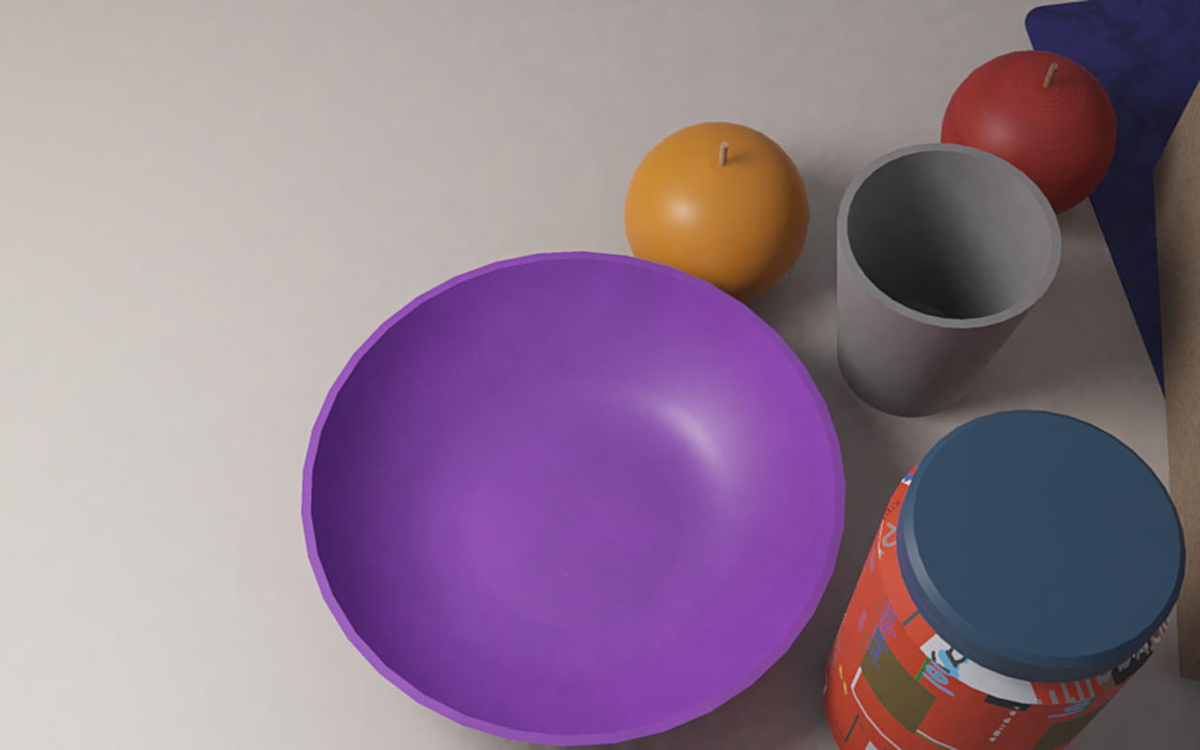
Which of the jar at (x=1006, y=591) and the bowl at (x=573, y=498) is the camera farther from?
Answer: bowl
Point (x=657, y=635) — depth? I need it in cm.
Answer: 49.9
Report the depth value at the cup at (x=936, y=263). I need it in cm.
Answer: 54.4
